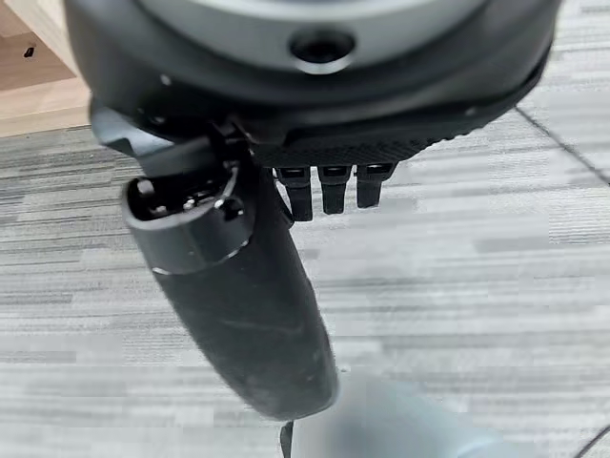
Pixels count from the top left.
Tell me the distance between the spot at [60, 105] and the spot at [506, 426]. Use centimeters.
124
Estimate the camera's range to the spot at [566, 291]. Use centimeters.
51
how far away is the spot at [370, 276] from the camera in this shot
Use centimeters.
57
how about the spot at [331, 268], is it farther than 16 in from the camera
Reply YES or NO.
YES
